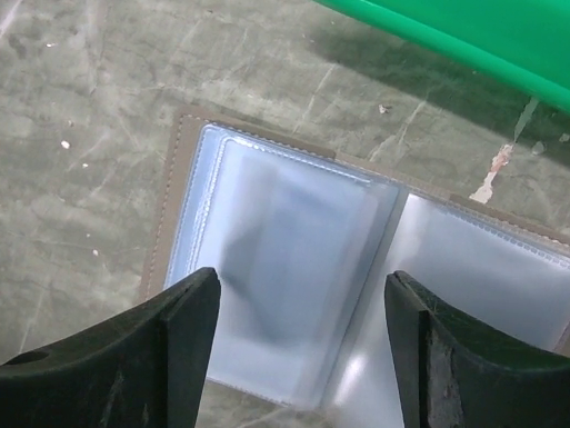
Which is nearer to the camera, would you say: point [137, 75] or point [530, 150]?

point [530, 150]

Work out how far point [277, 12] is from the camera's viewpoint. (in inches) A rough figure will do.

6 in

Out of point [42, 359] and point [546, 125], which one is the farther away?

point [546, 125]

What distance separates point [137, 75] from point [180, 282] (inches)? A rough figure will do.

3 in

